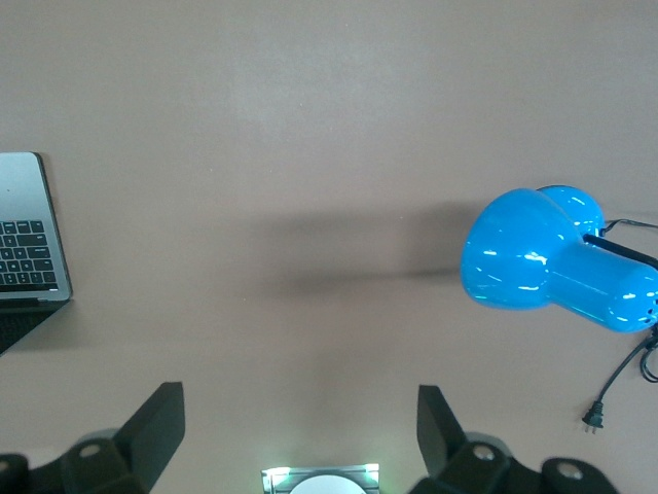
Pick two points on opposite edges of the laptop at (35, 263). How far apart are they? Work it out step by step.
True span ≈ 23.1 cm
Edges: (35, 153), (35, 326)
Span in pixels = 326 - 153 = 173 px
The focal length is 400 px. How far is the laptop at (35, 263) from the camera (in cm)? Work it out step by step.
Distance from the camera = focal length · true span / span in pixels = 400 · 23.1 / 173 = 53.4 cm
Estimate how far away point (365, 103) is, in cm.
51.3
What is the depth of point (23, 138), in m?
0.524
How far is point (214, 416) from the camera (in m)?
0.640
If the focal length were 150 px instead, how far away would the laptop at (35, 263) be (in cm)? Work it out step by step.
Distance from the camera = focal length · true span / span in pixels = 150 · 23.1 / 173 = 20.0 cm
